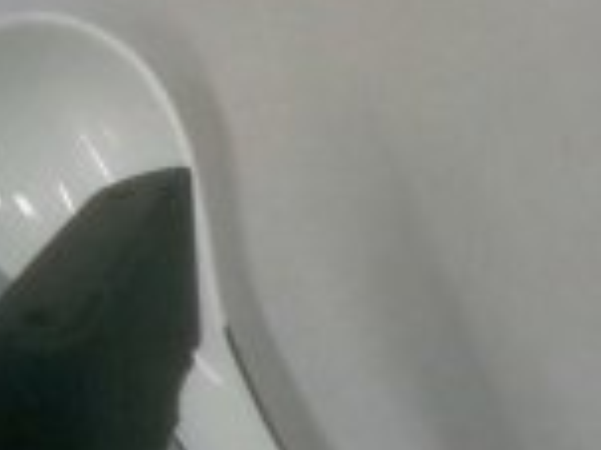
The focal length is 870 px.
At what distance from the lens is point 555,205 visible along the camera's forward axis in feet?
0.556

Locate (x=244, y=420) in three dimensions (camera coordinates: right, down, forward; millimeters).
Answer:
(-9, 33, 153)

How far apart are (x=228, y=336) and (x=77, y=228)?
7.3cm

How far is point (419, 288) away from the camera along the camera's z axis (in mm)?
168

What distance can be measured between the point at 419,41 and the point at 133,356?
11.2cm

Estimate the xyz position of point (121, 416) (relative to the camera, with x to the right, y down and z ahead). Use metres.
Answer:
(-0.015, 0.017, 0.078)

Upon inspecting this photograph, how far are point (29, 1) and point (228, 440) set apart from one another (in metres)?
0.095

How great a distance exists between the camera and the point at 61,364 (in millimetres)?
69

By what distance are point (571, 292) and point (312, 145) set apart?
0.059 meters

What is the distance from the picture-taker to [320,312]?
16.8 centimetres

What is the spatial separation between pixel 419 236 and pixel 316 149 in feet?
0.088

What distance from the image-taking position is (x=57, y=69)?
155 millimetres

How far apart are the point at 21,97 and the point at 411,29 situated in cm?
7.6

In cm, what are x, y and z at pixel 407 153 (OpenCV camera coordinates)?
(2.2, -1.4, 17.1)

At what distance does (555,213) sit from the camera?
16.9 cm

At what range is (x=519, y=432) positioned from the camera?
16.4 cm

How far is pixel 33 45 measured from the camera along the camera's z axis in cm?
15.3

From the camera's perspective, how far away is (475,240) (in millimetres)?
169

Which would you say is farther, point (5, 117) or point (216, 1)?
point (216, 1)
